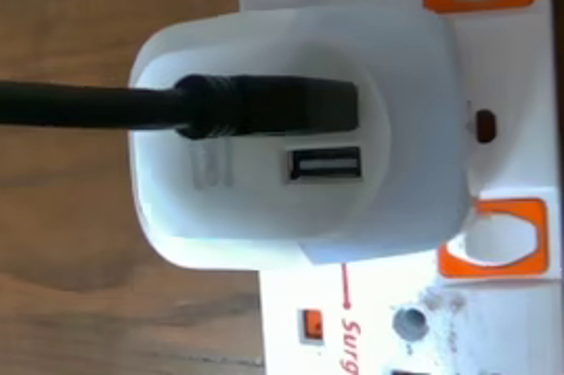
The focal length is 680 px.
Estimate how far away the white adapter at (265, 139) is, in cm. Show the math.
Real size ≈ 6.5 cm
Endpoints: (130, 151), (464, 123)
Apparent size = √((464 − 130)² + (151 − 123)²) = 335 px
Depth = focal length × real size ÷ apparent size = 680 × 6.5 ÷ 335 = 13.2 cm
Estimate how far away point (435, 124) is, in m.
0.11
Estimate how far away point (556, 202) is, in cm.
14.0
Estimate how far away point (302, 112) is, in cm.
9.6
